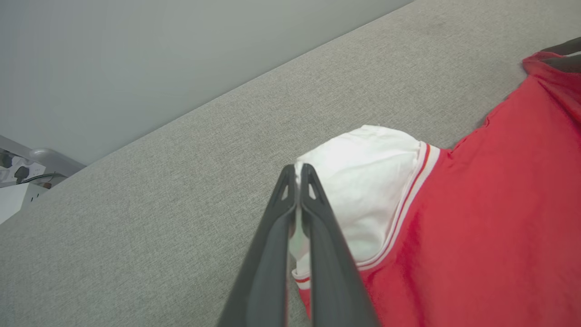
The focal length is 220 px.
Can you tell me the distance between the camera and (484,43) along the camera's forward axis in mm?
266

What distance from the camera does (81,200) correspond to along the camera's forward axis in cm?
21.0

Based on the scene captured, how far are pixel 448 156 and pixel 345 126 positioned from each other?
9.5 cm

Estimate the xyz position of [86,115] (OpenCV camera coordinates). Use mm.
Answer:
(-352, -71, 372)

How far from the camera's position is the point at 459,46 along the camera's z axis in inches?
10.42

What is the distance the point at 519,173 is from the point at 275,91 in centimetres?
24.3

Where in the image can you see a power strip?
(17, 172)

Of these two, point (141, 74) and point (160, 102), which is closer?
point (141, 74)

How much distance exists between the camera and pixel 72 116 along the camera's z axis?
0.360 metres

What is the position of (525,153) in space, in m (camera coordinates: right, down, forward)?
(0.211, -0.002, 0.188)

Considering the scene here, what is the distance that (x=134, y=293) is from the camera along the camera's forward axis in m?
0.166

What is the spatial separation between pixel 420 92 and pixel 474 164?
0.089 metres

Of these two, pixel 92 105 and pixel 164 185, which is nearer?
pixel 164 185

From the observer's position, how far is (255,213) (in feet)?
0.611

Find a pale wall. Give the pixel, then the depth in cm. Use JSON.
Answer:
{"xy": [136, 55], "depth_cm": 33.8}

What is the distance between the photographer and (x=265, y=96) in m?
0.251

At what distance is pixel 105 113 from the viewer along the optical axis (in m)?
0.387

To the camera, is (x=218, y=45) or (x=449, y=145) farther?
(x=218, y=45)

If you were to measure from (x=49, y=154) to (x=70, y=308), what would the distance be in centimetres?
37.1

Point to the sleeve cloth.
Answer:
[362,181]
